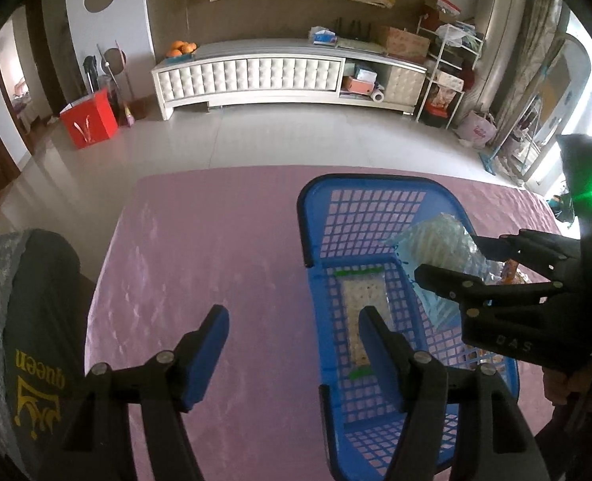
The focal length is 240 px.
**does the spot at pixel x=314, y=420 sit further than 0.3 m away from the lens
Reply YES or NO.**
NO.

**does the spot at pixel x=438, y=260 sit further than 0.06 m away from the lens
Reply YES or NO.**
YES.

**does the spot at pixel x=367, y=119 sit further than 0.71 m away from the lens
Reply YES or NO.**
YES.

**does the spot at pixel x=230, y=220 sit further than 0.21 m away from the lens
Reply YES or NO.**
YES.

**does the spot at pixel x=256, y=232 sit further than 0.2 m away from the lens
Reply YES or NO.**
YES.

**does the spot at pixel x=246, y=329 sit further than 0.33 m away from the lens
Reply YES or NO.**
NO.

